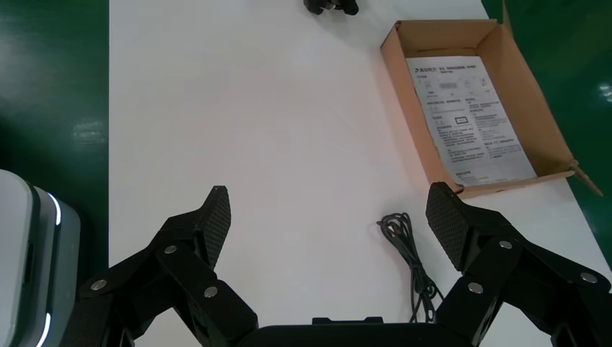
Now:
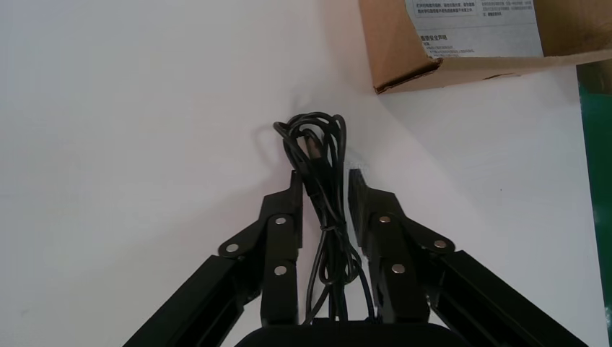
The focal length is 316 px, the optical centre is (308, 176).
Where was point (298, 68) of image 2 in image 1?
[394, 198]
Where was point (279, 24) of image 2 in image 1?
[384, 180]
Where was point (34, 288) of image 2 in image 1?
[305, 285]
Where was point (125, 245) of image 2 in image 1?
[334, 272]
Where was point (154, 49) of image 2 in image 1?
[339, 195]
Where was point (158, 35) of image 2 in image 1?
[340, 190]
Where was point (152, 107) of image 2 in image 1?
[340, 217]
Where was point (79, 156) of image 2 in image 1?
[317, 236]
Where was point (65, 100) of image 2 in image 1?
[312, 216]
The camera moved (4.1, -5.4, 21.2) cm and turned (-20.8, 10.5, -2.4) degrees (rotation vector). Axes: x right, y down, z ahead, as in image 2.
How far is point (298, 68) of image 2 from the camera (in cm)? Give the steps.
Match in image 1: (394, 198)
Lens distortion: small
Without the rotation = (394, 198) rotated by (20.8, -10.5, 2.4) degrees = (337, 84)
Disparity in x = 337 - 298 = 39 px
Pixels from centre = 337 - 308 = 29 px
Depth = (focal length · move right - pixels from centre · move ahead) / disparity = (316 · 4.1 - 29 · 21.2) / 39 = (1295.6 - 614.8) / 39 = 680.8 / 39 = 17.5 cm
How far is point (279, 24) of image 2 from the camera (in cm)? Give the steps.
Match in image 1: (384, 180)
Lens distortion: small
Without the rotation = (384, 180) rotated by (20.8, -10.5, 2.4) degrees = (329, 64)
Disparity in x = 329 - 279 = 50 px
Pixels from centre = 329 - 308 = 21 px
Depth = (focal length · move right - pixels from centre · move ahead) / disparity = (316 · 4.1 - 21 · 21.2) / 50 = (1295.6 - 445.2) / 50 = 850.4 / 50 = 17.0 cm
